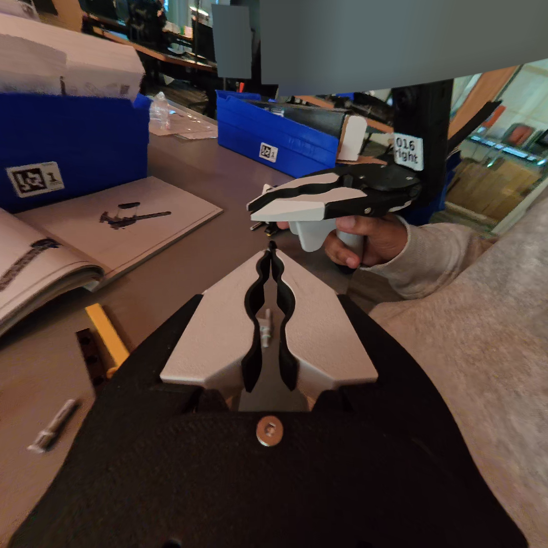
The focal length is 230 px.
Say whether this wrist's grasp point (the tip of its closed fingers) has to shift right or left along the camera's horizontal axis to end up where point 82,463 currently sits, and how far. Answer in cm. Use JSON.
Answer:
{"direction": "left", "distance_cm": 4.0}

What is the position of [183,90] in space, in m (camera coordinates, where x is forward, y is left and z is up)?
(3.437, 1.359, 2.737)

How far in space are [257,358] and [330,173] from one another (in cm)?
22.6

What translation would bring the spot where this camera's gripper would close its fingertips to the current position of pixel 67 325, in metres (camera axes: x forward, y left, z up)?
(0.013, 0.149, -0.052)

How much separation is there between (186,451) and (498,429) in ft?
0.519

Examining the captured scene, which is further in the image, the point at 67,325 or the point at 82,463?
the point at 67,325

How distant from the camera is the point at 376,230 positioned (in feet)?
0.756

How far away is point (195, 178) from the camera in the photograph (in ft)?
1.277

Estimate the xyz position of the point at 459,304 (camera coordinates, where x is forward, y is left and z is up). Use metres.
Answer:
(0.191, -0.154, -0.025)

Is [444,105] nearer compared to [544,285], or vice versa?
[544,285]

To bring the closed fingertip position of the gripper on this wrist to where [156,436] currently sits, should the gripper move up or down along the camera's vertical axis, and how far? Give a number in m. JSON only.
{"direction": "down", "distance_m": 0.049}

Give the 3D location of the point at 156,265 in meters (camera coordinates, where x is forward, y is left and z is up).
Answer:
(0.230, 0.117, 0.009)

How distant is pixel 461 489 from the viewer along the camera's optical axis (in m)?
0.042

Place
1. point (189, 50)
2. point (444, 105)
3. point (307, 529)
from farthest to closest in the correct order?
point (189, 50) > point (444, 105) > point (307, 529)

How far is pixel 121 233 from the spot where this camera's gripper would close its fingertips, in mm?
186

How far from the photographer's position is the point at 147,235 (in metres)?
0.252

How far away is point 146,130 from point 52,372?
0.294m

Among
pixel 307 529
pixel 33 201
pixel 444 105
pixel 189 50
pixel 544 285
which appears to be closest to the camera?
pixel 307 529

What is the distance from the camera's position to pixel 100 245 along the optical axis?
224 millimetres

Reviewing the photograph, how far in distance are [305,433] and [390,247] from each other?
9.63 inches

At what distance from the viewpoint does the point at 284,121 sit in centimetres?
45.4

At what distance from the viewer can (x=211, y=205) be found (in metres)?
0.332

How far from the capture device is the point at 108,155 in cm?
27.5

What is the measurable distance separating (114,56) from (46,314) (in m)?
0.260

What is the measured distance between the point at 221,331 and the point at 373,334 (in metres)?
0.052

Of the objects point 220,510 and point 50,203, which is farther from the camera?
point 50,203

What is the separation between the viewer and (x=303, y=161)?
491 mm
